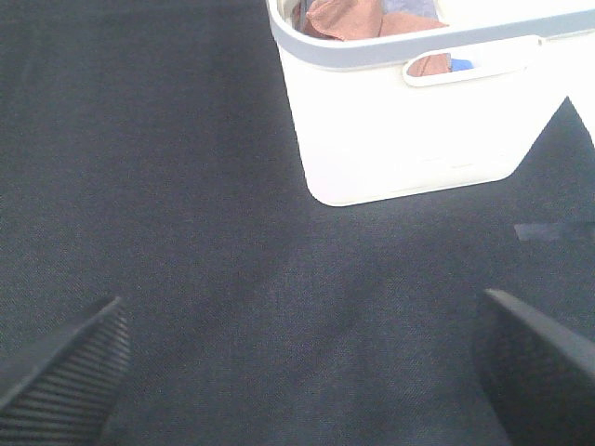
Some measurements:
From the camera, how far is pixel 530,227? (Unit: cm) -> 44 cm
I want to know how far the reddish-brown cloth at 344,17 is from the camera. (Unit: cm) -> 48 cm
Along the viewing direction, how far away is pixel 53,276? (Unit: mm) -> 439 mm
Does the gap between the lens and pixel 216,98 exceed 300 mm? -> yes
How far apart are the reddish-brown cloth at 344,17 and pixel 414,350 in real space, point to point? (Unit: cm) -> 33 cm
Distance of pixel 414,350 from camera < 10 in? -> no
